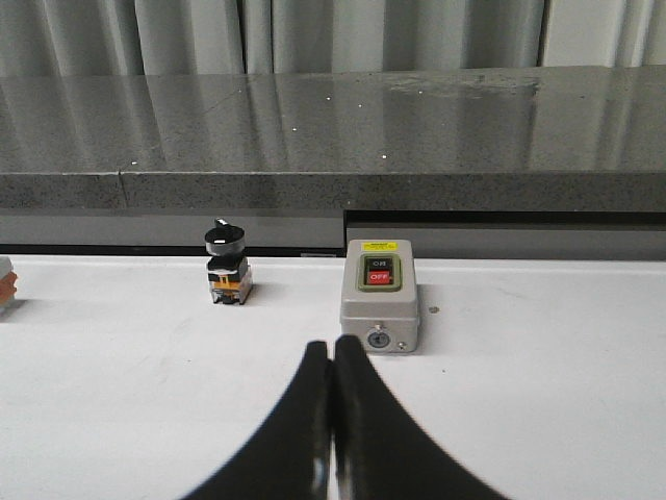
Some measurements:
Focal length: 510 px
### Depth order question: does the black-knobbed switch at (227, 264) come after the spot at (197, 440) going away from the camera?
Yes.

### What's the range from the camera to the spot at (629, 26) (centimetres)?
About 96.1 cm.

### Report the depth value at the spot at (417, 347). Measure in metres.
About 0.400 m.

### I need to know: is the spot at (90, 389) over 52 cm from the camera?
No.

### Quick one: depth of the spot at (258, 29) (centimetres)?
About 103.0 cm.

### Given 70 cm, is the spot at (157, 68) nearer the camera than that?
No.

